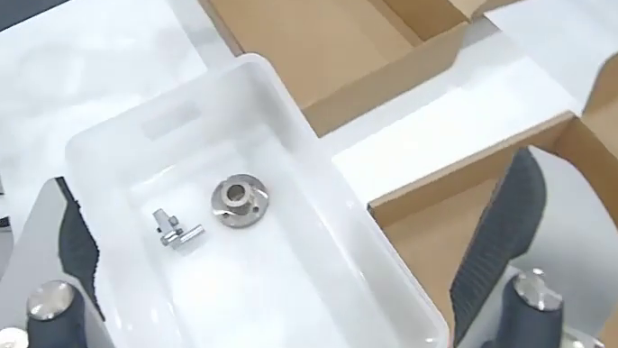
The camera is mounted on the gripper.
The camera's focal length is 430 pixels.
gripper aperture needed for the round metal hub at (239, 198)? A rough figure will do. Reply in plain English.
Edge to edge, the round metal hub at (239, 198) spans 5 centimetres.

camera to the round metal hub at (239, 198) distance pls
A rough figure will do. Reply in plain English.
The camera sees the round metal hub at (239, 198) at a depth of 43 centimetres.

